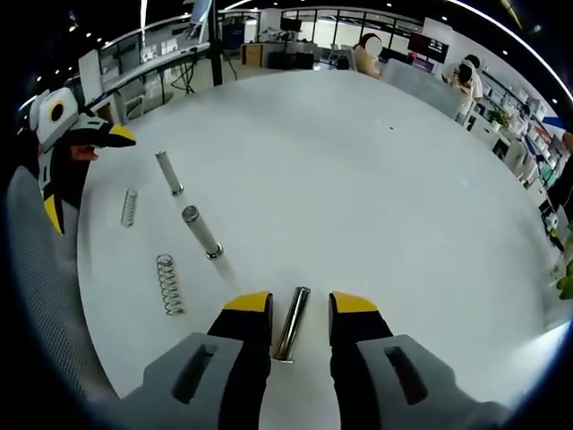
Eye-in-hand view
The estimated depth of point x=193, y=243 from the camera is 155mm.
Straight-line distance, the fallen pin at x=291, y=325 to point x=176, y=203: 167mm.
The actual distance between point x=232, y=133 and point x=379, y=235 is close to 252mm.
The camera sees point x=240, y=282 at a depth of 138mm.
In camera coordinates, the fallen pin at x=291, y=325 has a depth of 115mm.
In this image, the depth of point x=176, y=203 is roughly 180mm.
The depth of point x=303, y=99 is 384mm.
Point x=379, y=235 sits 173mm from the camera.
